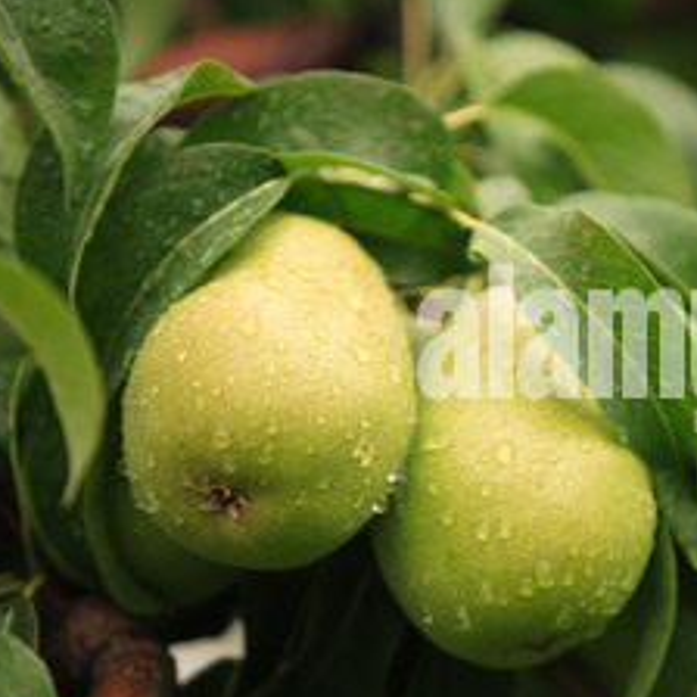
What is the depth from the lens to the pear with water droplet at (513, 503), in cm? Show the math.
Edges: (422, 386), (613, 620)
Actual span across the view: about 6.3 cm
Span in pixels = sqrt((613 - 422)^2 + (620 - 386)^2) = 302 px
Focal length: about 3840 px
Depth = focal length * actual span / span in pixels = 3840 * 6.3 / 302 = 80.1 cm
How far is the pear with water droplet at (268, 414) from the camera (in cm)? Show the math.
Edges: (275, 214), (272, 571)
Actual span across the view: about 7.3 cm
Span in pixels = sqrt((275 - 272)^2 + (571 - 214)^2) = 357 px
Depth = focal length * actual span / span in pixels = 3840 * 7.3 / 357 = 78.5 cm
